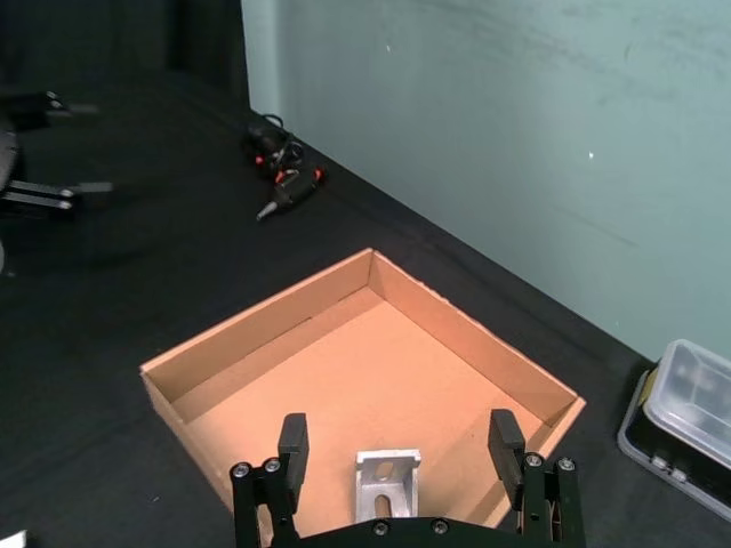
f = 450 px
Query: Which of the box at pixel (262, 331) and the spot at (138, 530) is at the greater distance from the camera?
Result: The box at pixel (262, 331).
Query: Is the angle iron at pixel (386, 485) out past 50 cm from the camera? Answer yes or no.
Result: No.
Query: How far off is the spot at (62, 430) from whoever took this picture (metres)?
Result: 0.270 m.
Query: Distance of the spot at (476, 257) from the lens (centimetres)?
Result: 46.1 cm.
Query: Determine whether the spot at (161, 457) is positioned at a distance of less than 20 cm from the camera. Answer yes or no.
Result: No.
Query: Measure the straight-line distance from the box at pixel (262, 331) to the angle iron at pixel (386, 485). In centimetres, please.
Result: 13.8 cm.
